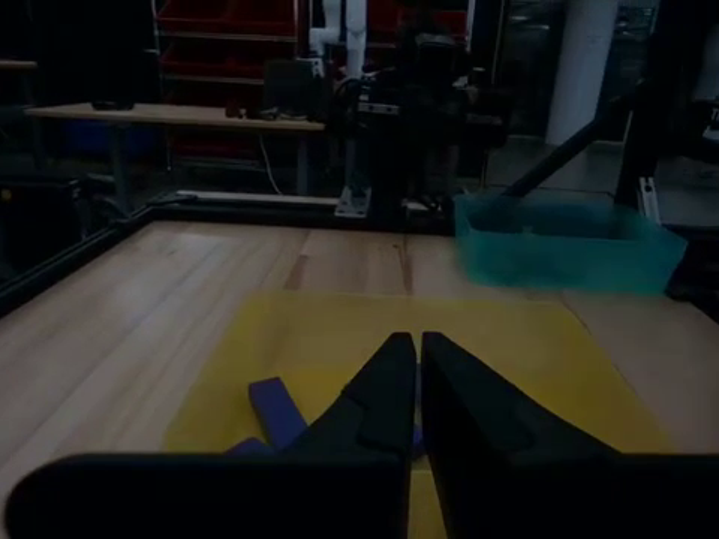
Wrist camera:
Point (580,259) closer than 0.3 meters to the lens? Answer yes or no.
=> no
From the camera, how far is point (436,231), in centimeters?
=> about 75.7 centimeters
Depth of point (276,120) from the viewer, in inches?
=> about 113.5 inches
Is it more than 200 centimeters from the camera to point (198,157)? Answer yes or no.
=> yes
